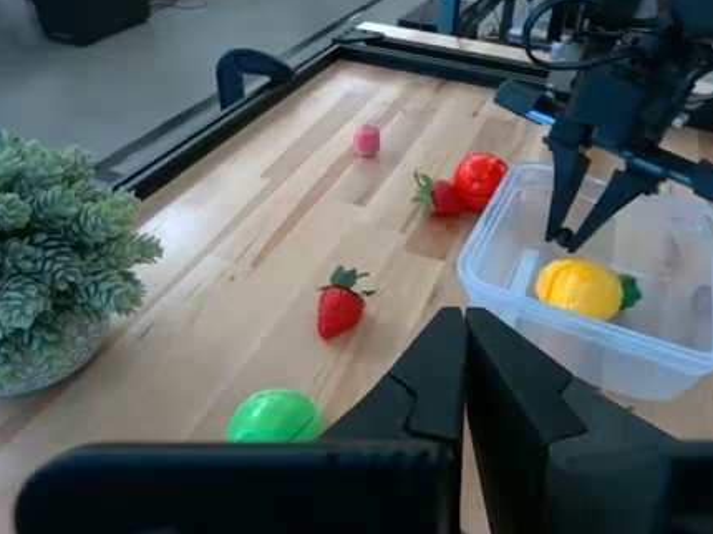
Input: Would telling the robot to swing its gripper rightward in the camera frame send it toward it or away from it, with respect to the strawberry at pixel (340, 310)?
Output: away from it
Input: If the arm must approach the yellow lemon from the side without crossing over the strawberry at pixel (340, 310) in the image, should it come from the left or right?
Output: right
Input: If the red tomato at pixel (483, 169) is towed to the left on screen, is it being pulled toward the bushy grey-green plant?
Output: yes
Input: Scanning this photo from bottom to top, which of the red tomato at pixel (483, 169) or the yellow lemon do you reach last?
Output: the red tomato
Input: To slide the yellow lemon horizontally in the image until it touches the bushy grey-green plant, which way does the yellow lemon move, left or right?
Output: left
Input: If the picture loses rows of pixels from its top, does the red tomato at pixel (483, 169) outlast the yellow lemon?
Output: no
